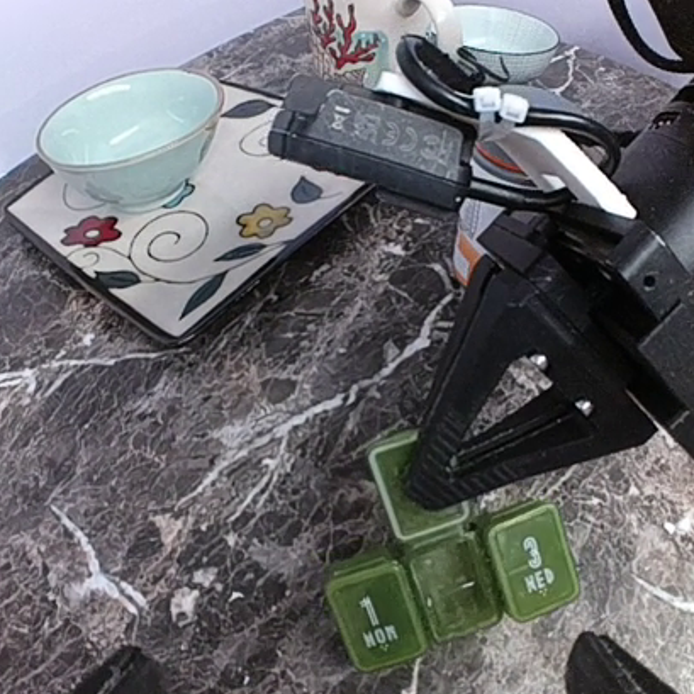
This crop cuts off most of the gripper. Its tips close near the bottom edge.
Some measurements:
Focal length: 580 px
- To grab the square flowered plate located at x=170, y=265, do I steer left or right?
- left
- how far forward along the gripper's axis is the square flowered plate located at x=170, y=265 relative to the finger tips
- ~253 millimeters
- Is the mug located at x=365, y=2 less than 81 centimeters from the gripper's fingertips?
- yes
